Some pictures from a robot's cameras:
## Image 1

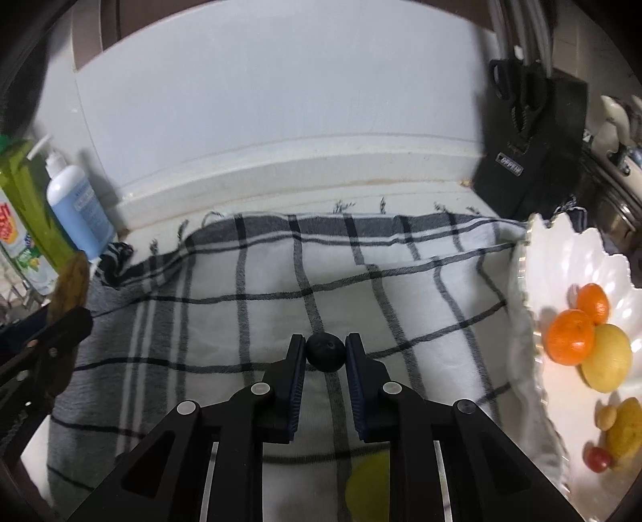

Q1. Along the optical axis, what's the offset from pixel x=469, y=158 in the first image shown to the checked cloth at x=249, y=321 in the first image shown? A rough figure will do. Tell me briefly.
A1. Something like -11 cm.

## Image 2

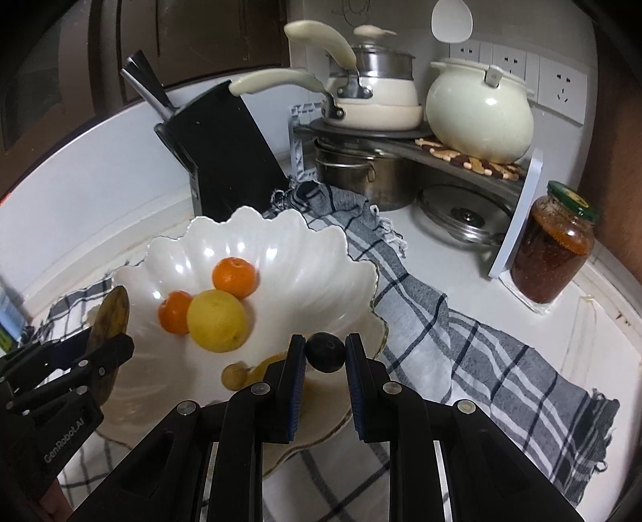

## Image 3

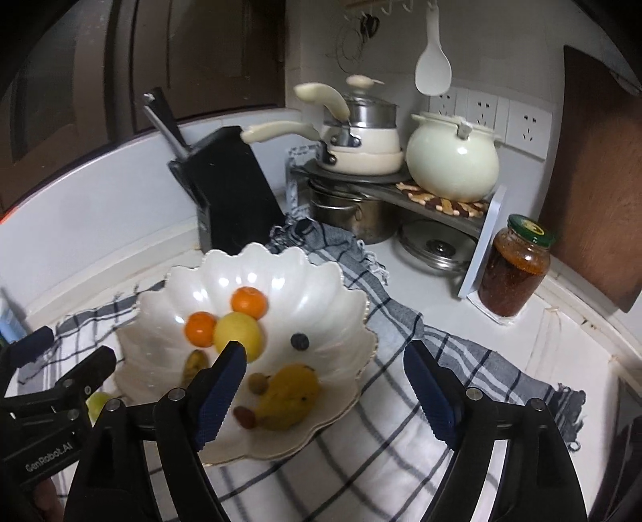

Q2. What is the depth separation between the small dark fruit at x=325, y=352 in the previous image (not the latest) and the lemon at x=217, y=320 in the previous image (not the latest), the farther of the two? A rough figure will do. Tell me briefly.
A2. Looks like 7 cm.

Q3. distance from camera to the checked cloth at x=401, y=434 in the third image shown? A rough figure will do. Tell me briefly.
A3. Close to 20 cm.

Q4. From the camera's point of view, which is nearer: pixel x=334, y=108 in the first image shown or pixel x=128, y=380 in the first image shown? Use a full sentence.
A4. The nearer one is pixel x=128, y=380 in the first image shown.

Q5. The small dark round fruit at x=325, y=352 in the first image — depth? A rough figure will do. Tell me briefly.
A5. It's 12 cm away.

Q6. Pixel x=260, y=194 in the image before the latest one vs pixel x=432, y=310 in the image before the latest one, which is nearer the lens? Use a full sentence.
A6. It looks like pixel x=432, y=310 in the image before the latest one is nearer.

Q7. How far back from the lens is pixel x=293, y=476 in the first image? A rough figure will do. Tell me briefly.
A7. Around 11 cm.

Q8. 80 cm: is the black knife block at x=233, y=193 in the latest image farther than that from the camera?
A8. No.

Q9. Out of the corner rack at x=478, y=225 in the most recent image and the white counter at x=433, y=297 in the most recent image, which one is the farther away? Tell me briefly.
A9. Farther: the white counter

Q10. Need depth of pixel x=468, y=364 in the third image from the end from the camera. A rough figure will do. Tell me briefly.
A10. It's about 15 cm away.

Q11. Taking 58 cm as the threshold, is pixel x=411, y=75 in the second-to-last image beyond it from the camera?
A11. No.

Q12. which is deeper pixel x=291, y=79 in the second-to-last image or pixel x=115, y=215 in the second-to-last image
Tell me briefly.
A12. Pixel x=115, y=215 in the second-to-last image is deeper.

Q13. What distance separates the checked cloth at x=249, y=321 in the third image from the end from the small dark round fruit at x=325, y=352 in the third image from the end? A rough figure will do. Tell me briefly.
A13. 8 cm

